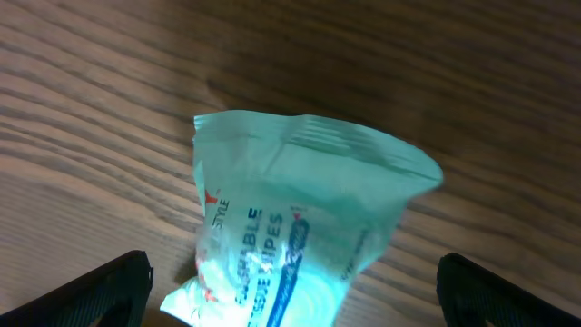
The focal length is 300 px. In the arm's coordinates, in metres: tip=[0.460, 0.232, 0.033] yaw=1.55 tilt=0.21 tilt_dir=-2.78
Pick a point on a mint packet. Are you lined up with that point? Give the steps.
Mint packet: at (310, 180)
Where the gripper would land: (289, 268)
Gap right in the picture ≈ 0.005 m
Gap up in the picture ≈ 0.030 m
Picture right, in the arm's axes = (cos(yaw), sin(yaw)) = (cos(1.55), sin(1.55)) = (0.021, 1.000)
Picture up, in the arm's axes = (-sin(yaw), cos(yaw)) = (-1.000, 0.021)
Move = gap right * picture right + gap up * picture up = 0.005 * (0.021, 1.000) + 0.030 * (-1.000, 0.021) = (-0.030, 0.006) m
New position = tip + move = (0.460, 0.232) + (-0.030, 0.006) = (0.430, 0.238) m
Distance to move = sqrt((-0.030)^2 + 0.006^2) = 0.031 m
Lined up (within 0.02 m)? 0.031 >= 0.02, so no
